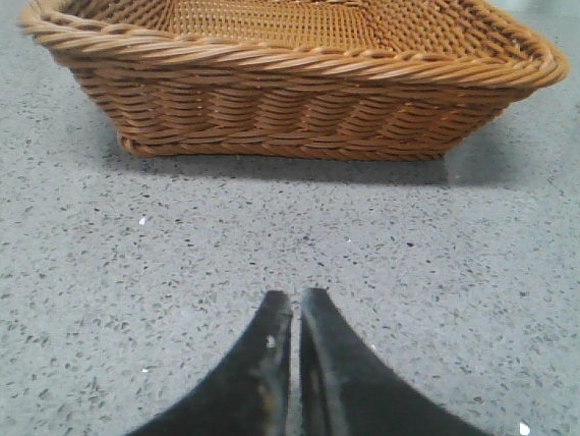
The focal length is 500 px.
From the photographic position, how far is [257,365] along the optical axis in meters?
0.079

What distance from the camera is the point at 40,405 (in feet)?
0.464

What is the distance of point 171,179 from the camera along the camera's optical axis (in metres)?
0.234

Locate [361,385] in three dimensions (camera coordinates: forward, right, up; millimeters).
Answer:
(73, 10, -24)

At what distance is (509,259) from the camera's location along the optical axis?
0.699 ft

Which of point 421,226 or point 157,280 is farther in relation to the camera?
point 421,226

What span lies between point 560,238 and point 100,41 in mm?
211

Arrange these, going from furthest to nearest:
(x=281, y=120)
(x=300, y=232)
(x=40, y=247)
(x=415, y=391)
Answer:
(x=281, y=120) > (x=300, y=232) > (x=40, y=247) > (x=415, y=391)

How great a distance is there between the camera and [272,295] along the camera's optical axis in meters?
0.111

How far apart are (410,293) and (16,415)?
0.133 metres

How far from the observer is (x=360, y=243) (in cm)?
21.1

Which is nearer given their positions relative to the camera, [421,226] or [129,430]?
[129,430]

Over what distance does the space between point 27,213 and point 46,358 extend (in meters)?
0.075

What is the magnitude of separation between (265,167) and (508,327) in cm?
13.1

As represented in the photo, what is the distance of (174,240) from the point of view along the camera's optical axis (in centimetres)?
20.1

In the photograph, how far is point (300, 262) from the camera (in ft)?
0.651

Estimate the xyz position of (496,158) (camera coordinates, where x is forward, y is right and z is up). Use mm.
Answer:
(285, 117, 34)

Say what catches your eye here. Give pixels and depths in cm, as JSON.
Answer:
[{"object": "brown wicker basket", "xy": [294, 85], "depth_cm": 20.7}]
